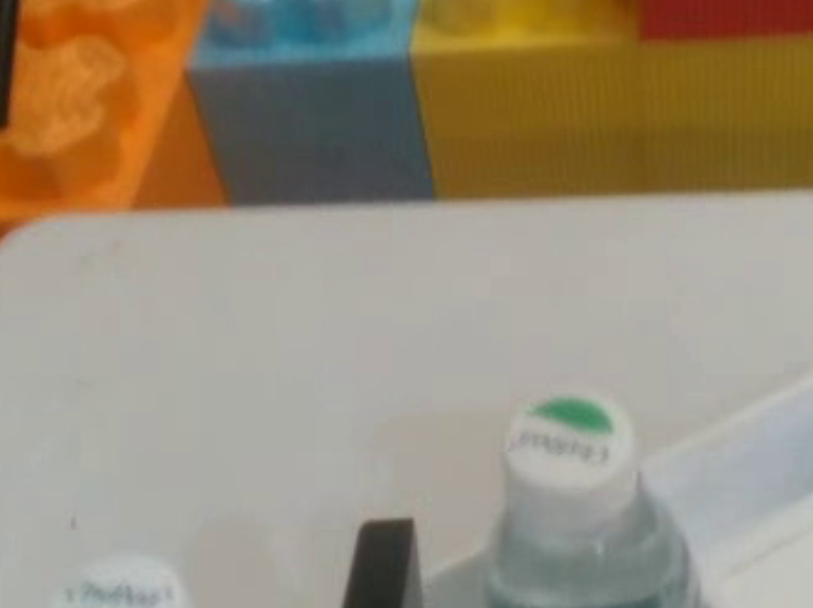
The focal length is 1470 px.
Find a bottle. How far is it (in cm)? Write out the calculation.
Position in the image: (594, 587)
Edges: (487, 595), (699, 595)
Apparent size = 699 - 487 = 212 px
True size ≈ 5.5 cm
Distance from the camera = focal length × true size / apparent size = 1470 × 5.5 / 212 = 38.1 cm
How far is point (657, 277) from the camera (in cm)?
65.0
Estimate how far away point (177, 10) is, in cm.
101.5
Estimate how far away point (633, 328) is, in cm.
63.0
